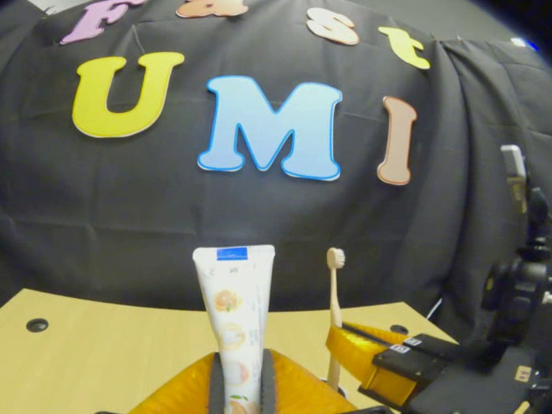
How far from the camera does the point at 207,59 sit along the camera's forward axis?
0.66 metres

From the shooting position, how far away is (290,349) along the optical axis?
45.5 cm

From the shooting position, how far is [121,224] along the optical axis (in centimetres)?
65.8

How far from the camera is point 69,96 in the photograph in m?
0.55

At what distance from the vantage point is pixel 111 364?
11.62 inches

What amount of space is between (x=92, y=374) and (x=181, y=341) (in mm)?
212

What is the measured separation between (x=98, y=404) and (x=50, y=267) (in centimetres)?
67.5

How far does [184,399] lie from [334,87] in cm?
91.5

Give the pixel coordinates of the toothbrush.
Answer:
(335, 288)

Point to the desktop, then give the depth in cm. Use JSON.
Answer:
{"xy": [83, 358], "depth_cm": 28.2}

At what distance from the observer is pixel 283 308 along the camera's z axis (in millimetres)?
806

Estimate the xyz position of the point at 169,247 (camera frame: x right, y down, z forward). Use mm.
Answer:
(-321, 133, 703)

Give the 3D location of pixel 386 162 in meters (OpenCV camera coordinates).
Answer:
(0.389, -0.183, 0.816)

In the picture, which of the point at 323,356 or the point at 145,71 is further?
the point at 145,71

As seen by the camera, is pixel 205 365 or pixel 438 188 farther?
pixel 438 188

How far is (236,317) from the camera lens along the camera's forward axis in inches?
3.99

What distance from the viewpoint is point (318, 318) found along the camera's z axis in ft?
1.99

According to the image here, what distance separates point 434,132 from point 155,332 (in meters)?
1.22

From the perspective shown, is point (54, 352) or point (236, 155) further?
point (236, 155)
